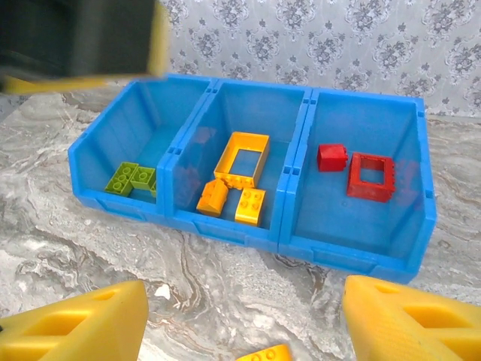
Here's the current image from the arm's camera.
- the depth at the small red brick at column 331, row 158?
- about 45.5 centimeters
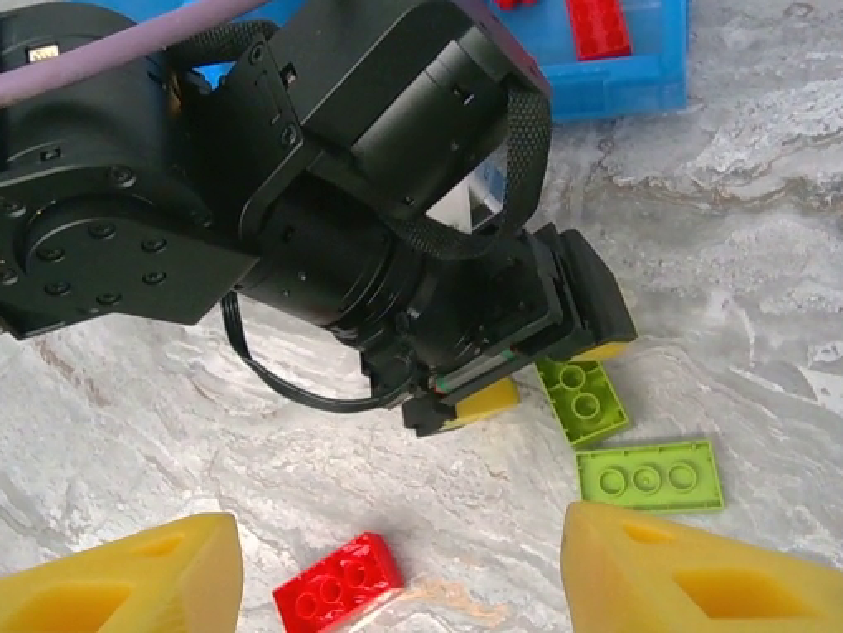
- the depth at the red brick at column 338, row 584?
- about 33.9 centimeters
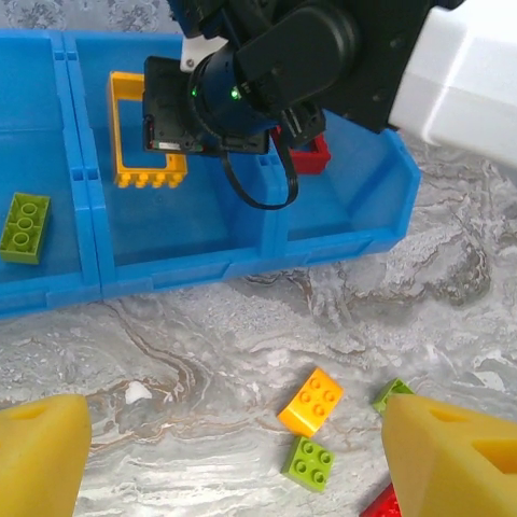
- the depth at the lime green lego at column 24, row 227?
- about 38.6 centimeters
